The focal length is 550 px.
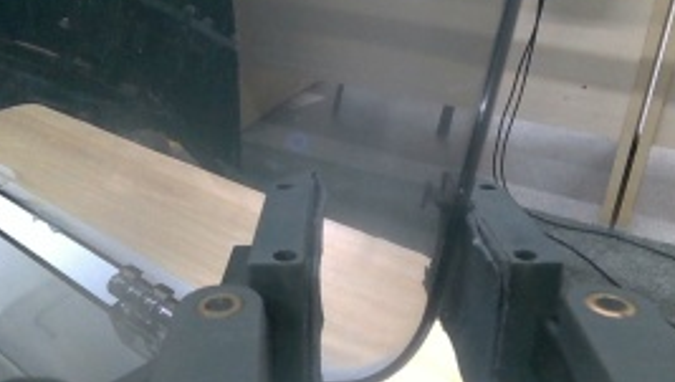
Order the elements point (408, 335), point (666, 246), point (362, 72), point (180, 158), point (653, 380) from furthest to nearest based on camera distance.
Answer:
point (666, 246) → point (180, 158) → point (362, 72) → point (408, 335) → point (653, 380)

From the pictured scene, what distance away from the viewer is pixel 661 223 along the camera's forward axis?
1361mm

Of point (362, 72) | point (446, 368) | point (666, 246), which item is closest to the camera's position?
point (362, 72)

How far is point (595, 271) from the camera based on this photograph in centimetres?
123.5

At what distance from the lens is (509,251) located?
0.248 ft

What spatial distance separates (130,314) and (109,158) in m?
0.071

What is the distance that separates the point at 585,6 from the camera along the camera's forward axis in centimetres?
110.4

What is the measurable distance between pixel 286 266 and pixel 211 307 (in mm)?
11

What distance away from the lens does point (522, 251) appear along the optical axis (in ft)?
0.248

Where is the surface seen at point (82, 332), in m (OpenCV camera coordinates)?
(-0.077, 0.042, 0.163)

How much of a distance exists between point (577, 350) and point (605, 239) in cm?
140.7

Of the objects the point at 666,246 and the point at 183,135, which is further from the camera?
the point at 666,246

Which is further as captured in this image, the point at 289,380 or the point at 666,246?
the point at 666,246

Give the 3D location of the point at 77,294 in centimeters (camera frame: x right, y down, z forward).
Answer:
(-7.0, 2.8, 14.6)

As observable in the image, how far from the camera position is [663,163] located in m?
1.293

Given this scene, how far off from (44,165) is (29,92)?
0.029 meters

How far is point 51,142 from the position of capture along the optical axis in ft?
0.618

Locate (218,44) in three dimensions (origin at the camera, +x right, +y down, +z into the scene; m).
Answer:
(-0.035, -0.043, 0.160)

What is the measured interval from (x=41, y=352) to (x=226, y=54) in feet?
0.438

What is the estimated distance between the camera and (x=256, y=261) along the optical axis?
74 mm

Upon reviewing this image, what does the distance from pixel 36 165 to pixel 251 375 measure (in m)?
0.167

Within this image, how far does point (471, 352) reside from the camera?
84 mm

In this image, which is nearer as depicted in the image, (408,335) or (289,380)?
(289,380)
